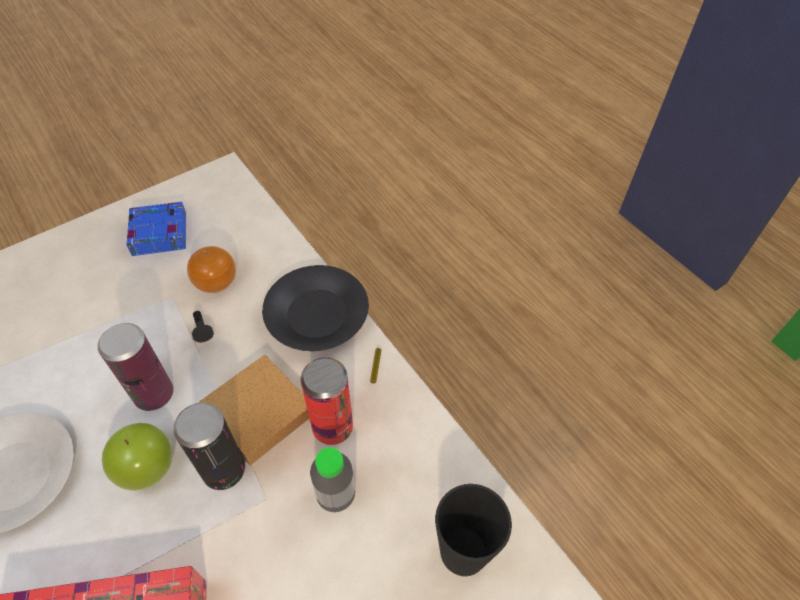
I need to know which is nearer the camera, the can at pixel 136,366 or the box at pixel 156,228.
can
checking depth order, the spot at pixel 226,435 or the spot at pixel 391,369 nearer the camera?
spot at pixel 226,435
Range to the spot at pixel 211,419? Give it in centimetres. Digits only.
69.2
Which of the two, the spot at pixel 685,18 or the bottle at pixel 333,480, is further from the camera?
spot at pixel 685,18
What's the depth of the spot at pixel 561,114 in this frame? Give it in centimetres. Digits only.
223.0
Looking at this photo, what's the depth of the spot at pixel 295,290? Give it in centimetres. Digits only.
95.5
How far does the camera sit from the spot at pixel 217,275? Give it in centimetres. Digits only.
91.8
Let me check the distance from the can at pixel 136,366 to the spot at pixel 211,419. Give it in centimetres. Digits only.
13.6
